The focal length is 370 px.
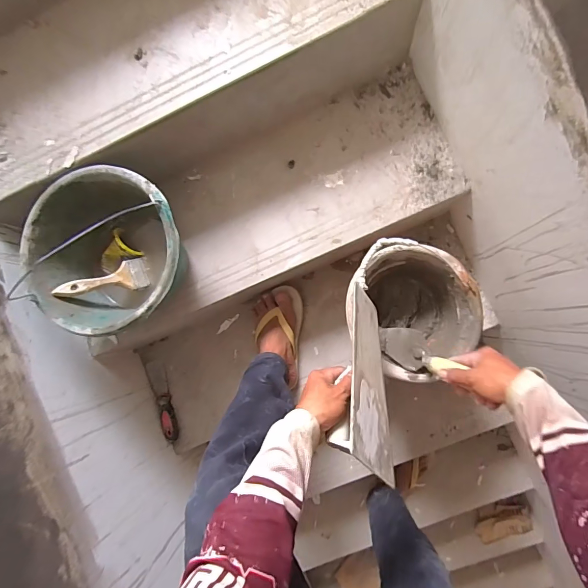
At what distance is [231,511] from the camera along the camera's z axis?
38.9cm

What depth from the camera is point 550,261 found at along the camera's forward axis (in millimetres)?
553

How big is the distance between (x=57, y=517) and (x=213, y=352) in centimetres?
44.7

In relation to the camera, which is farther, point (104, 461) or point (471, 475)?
point (471, 475)

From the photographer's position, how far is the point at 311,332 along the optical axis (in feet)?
2.92

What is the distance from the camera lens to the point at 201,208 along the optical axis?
757 millimetres

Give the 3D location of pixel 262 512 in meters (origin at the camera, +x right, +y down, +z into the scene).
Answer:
(-0.034, 0.233, 0.389)

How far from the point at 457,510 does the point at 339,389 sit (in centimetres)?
100.5

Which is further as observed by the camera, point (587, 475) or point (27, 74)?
point (27, 74)

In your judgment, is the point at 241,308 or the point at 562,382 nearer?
the point at 562,382

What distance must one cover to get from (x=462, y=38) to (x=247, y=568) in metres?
0.72

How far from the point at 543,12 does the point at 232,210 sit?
552mm

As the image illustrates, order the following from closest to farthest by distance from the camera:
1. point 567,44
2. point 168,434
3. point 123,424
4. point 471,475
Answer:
point 567,44, point 123,424, point 168,434, point 471,475

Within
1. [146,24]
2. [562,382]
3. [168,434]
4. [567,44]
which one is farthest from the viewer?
[168,434]

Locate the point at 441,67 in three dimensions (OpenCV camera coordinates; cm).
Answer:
(24.8, -38.2, 61.6)

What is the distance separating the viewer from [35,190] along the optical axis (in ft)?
2.07

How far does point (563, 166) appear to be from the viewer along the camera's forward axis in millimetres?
450

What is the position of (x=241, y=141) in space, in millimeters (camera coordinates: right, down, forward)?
(-103, -302, 723)

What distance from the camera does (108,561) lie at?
0.60 m

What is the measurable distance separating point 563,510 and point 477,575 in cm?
146.7

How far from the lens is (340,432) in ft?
1.57

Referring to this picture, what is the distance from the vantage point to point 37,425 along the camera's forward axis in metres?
0.59

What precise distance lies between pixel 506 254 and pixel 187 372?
0.76 metres
